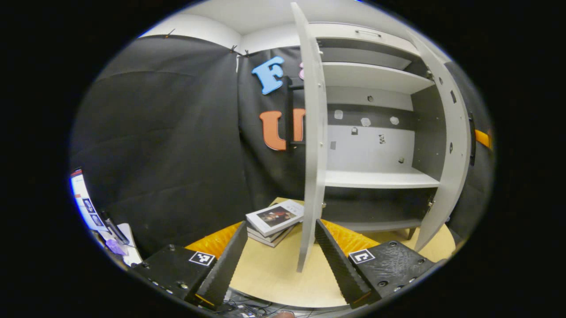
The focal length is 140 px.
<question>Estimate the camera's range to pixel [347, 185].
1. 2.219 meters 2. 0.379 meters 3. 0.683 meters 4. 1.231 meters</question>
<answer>2</answer>
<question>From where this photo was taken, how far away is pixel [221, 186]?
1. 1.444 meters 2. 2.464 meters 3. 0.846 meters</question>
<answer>3</answer>
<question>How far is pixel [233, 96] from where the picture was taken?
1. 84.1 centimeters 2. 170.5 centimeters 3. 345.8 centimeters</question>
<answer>1</answer>
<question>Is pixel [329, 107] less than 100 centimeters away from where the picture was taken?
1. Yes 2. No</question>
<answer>1</answer>
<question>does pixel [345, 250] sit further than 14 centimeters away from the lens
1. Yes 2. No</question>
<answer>2</answer>
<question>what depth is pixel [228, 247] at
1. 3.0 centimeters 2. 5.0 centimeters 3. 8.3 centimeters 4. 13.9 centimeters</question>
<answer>3</answer>
